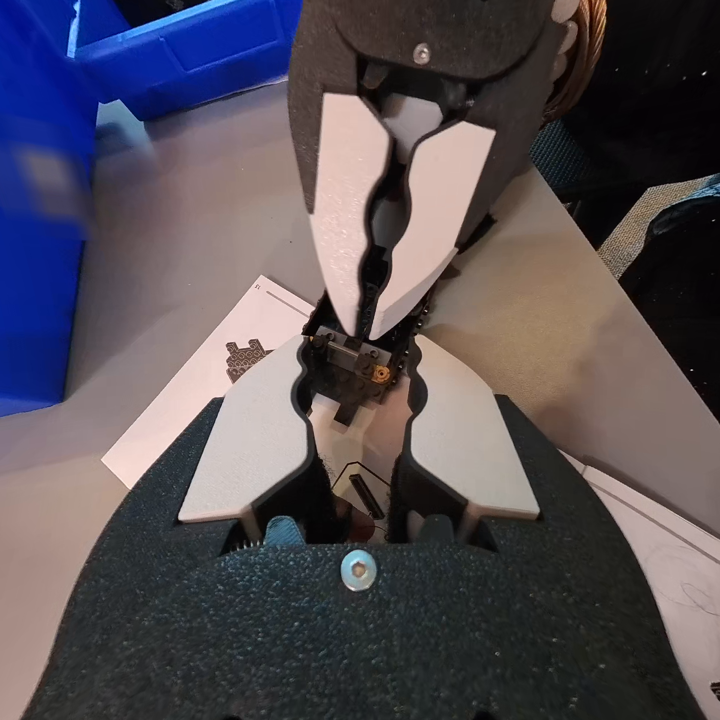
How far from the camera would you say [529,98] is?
104 mm

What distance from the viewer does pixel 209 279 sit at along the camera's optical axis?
0.189 meters

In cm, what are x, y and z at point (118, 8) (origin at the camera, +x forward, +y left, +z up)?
(27.1, 21.7, 31.6)

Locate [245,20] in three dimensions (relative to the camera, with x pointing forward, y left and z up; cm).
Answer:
(20.0, 7.6, 22.4)

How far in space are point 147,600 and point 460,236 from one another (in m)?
0.136

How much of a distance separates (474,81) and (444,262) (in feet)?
0.193

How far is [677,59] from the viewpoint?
0.192 meters

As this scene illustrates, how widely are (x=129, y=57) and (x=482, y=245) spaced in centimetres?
26.3

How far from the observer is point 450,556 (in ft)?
0.168

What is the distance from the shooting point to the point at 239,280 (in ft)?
0.610

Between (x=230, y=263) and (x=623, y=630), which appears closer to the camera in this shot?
(x=623, y=630)

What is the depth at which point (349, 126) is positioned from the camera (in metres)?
0.112

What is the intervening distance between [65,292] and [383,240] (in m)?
0.197

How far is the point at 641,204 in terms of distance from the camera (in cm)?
101.4

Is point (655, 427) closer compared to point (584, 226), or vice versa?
point (655, 427)

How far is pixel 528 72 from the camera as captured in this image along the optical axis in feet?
0.332

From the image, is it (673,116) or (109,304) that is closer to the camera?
(109,304)
